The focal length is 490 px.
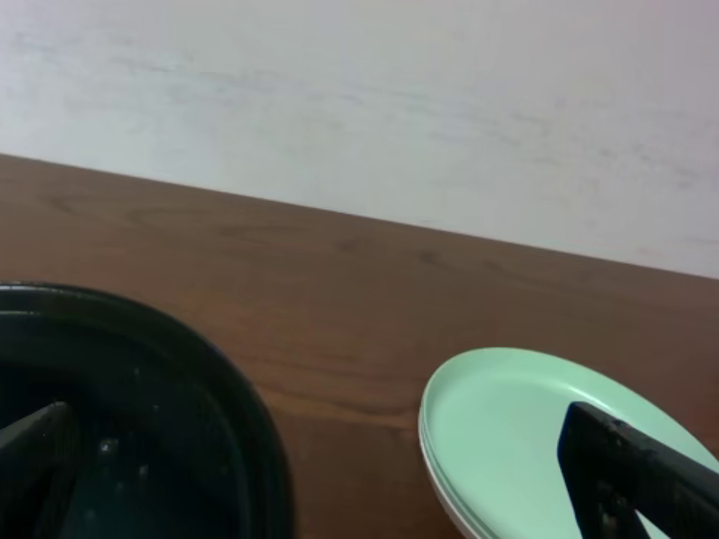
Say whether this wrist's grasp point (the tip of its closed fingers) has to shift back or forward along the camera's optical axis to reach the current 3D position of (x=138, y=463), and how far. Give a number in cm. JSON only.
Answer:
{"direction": "forward", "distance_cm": 16.8}

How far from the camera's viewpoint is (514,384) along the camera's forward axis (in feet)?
1.237

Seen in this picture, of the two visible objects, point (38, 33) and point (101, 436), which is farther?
point (38, 33)

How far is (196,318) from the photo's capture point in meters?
0.391

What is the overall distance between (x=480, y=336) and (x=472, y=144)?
23.9cm

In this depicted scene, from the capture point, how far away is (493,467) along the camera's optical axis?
0.311 metres

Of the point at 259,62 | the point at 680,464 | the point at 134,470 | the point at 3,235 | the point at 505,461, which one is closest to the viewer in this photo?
the point at 680,464

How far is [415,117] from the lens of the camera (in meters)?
0.558

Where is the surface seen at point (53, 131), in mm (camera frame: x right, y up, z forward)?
(-389, 176, 578)

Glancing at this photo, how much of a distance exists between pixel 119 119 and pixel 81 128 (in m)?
0.054

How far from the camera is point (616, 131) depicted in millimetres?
568

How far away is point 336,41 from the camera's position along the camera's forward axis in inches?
20.46

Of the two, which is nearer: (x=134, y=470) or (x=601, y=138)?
(x=134, y=470)

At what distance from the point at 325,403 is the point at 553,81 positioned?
424 millimetres

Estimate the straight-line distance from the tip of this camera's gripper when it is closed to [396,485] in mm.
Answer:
222

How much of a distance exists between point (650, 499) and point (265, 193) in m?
0.573

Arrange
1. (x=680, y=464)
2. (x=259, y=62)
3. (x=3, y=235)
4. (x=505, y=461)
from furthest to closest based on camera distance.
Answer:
(x=259, y=62), (x=3, y=235), (x=505, y=461), (x=680, y=464)

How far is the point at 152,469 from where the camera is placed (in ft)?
0.859

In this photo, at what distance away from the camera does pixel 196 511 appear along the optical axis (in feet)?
0.809

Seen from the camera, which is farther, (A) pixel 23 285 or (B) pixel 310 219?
(B) pixel 310 219

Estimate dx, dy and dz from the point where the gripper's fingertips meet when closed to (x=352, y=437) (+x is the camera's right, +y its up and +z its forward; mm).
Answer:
(5, -75, 223)

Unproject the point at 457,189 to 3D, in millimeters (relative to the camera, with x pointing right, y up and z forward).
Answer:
(117, 97, 600)

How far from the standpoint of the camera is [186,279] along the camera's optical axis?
17.20 inches

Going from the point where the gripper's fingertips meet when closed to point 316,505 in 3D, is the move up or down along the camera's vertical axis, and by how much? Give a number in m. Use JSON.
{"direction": "down", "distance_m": 0.098}

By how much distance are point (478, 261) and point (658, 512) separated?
518 millimetres

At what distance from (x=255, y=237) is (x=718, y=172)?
20.95 inches

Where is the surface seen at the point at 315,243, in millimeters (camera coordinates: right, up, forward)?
(-51, 29, 543)
